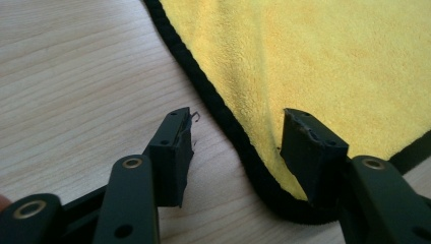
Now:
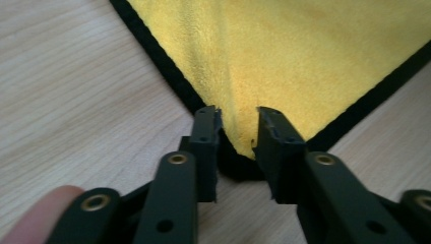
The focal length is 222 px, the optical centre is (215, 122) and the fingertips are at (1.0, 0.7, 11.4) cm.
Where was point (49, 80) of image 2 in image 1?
[69, 99]
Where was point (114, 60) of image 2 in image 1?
[136, 84]
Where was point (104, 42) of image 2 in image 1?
[129, 64]
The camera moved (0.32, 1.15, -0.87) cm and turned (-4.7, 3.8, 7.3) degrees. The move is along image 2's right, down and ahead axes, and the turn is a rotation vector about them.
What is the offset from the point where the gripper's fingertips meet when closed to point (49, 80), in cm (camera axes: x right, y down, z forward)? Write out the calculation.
In image 1: (69, 99)
Lens distortion: small
Corrected for the turn = (69, 99) rotated by (4.7, -3.8, -7.3) degrees = (42, 100)
Disparity in y = 100 - 80 = 20 px
Pixels from centre = 100 - 122 = -22 px
Depth = (focal length * move down - pixels from centre * move ahead) / disparity = (222 * 1.15 - (-22) * (-0.87)) / 20 = (255.3 - 19.14) / 20 = 236.16 / 20 = 11.8 cm
Right of the camera: about -9.0 cm
Down from the camera: about -2.2 cm
From the fingertips = (right, down, depth) - fingertips = (-9.0, -2.2, 11.8) - (1.0, 0.7, 11.4) = (-10.0, -2.9, 0.4) cm
Between the fingers? no
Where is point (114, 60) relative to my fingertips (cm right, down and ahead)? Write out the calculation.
In image 1: (136, 84)
Lens distortion: small
Corrected for the turn = (136, 84) rotated by (4.7, -3.8, -7.3) degrees = (112, 76)
Disparity in y = 76 - 60 = 16 px
Pixels from centre = 76 - 122 = -46 px
Depth = (focal length * move down - pixels from centre * move ahead) / disparity = (222 * 1.15 - (-46) * (-0.87)) / 16 = (255.3 - 40.02) / 16 = 215.28 / 16 = 13.5 cm
Right of the camera = (x - centre x) * depth / focal length = (114 - 215) * 13.5 / 222 = -6.1 cm
Down from the camera = (y - centre y) * depth / focal length = (60 - 122) * 13.5 / 222 = -3.8 cm
From the fingertips = (right, down, depth) - fingertips = (-6.1, -3.8, 13.5) - (1.0, 0.7, 11.4) = (-7.1, -4.5, 2.1) cm
Between the fingers? no
